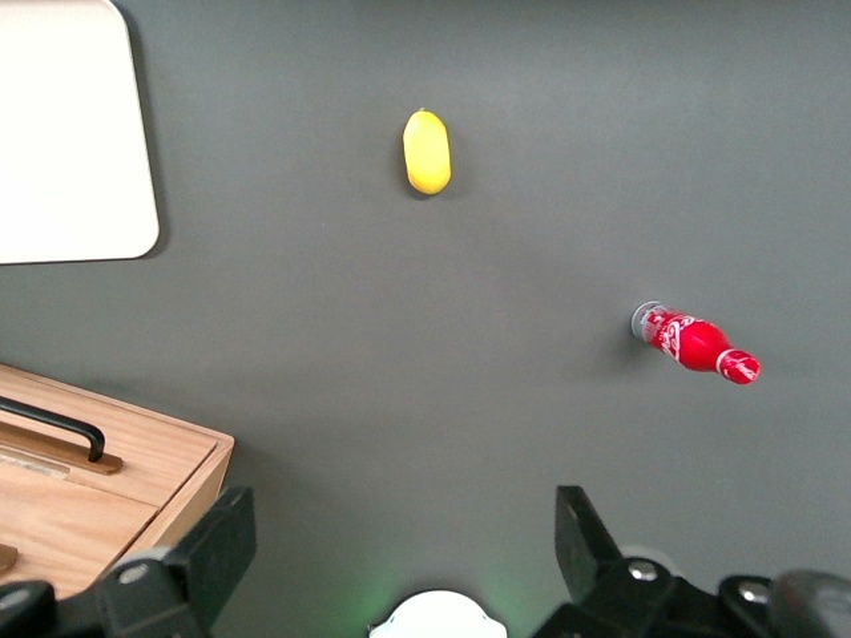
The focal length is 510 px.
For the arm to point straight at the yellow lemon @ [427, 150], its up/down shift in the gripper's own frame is 7 inches up.
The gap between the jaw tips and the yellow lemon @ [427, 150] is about 17 inches.
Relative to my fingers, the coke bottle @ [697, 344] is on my right.
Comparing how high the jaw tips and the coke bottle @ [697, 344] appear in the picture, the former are lower.
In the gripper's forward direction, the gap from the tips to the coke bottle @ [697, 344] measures 13 inches.
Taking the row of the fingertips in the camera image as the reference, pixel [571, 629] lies below it.
